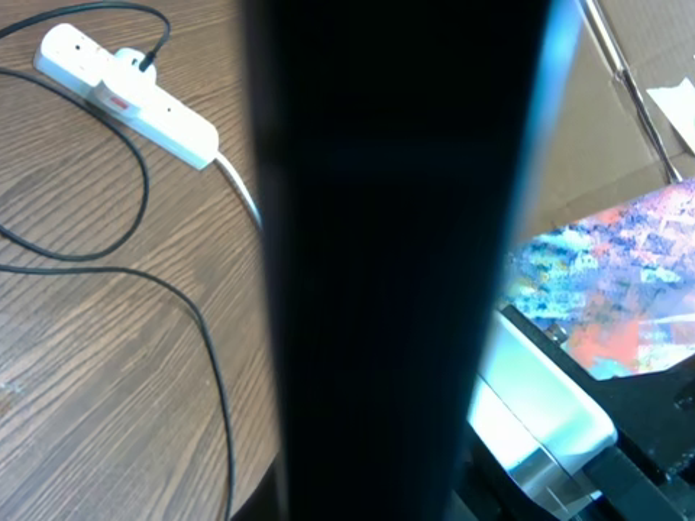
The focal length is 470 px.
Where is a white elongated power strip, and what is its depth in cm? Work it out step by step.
Location: (78, 64)
Edge pixels: (117, 118), (146, 72)
Span in the image = sqrt((146 - 117)^2 + (118 - 72)^2) = 54 px
Physical span ≈ 5.7 cm
Distance = focal length * physical span / span in the image = 470 * 5.7 / 54 = 49.6 cm
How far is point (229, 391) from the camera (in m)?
0.504
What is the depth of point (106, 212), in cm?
47.1
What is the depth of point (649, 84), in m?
0.754
